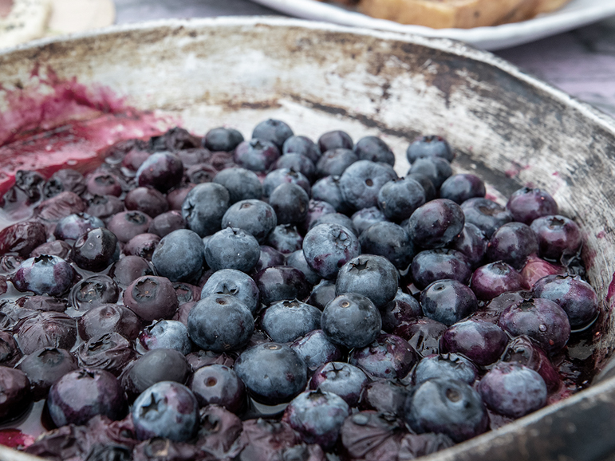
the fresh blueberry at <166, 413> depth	6.3 in
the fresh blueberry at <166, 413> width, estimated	0.5 in
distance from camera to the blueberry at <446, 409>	6.3 in
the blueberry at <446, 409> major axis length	0.7 in
